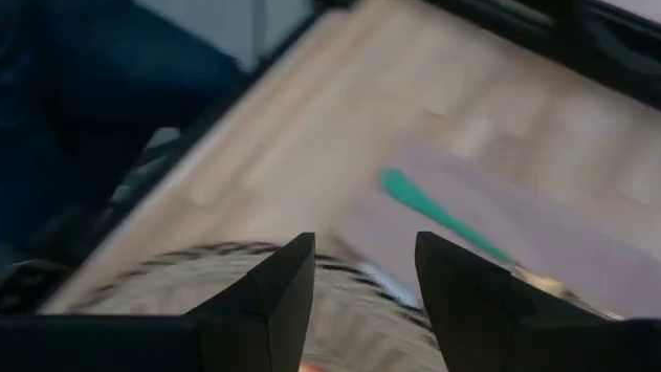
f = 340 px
- Does the gap between the lens and the napkin located at (550, 238) exceed 20 in? Return a boolean.
= false
- Give me the range from the camera to the fork located at (436, 211). Answer in inches.
= 10.4
- Could you estimate how far the spot at pixel (427, 75) is from the camera? Answer in inches.
= 12.7
- Give me the direct distance from the fork located at (436, 211) to the spot at pixel (427, 75). Answer in inches.
= 5.4
